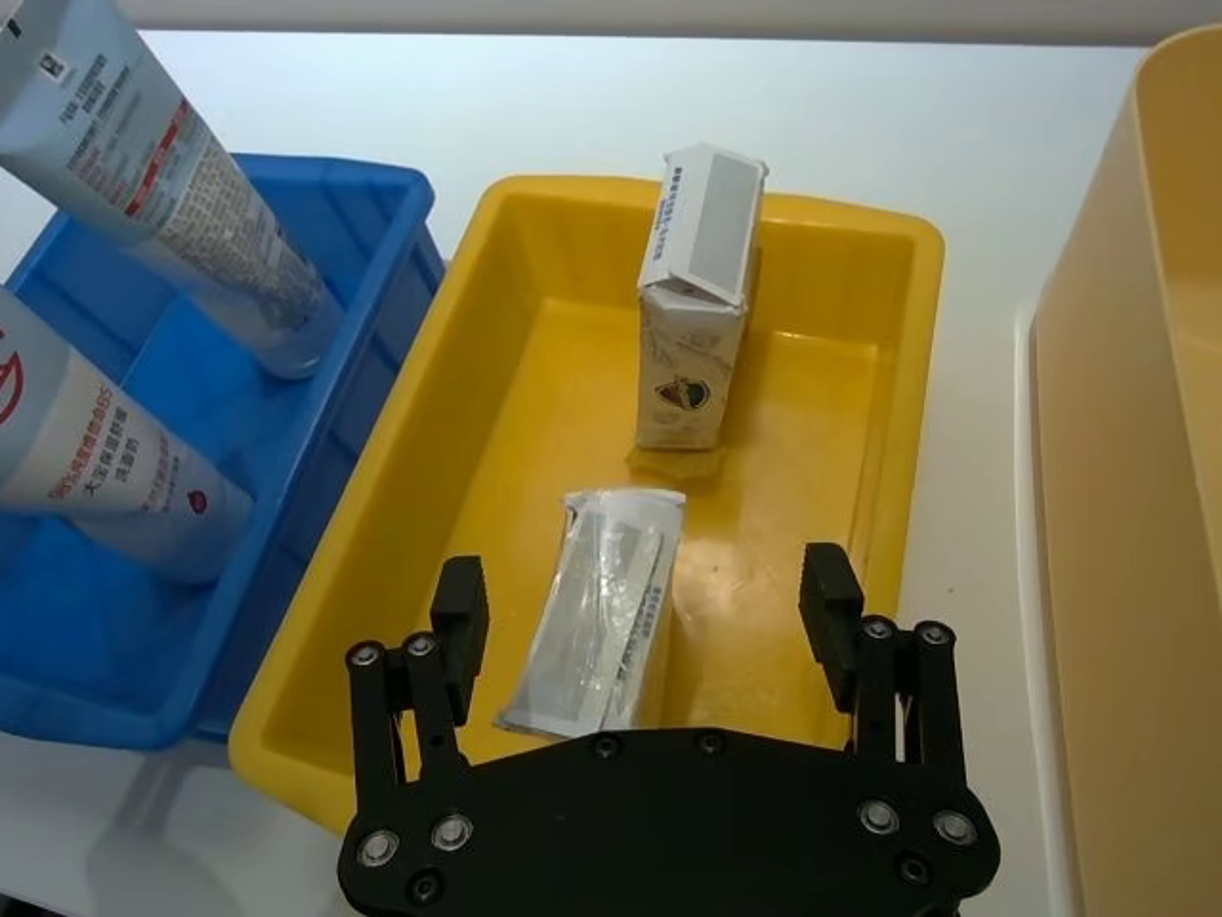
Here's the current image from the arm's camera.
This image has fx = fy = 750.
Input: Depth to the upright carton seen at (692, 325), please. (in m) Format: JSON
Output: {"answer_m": 0.231}
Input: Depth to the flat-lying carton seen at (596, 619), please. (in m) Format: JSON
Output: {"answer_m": 0.186}
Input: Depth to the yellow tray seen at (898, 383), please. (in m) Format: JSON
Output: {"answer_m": 0.243}
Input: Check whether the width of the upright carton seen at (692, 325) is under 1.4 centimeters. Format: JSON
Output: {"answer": false}
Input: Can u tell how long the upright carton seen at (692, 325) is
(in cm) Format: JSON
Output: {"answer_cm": 11.7}
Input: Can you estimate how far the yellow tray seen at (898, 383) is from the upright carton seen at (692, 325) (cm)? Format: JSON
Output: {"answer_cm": 7.1}
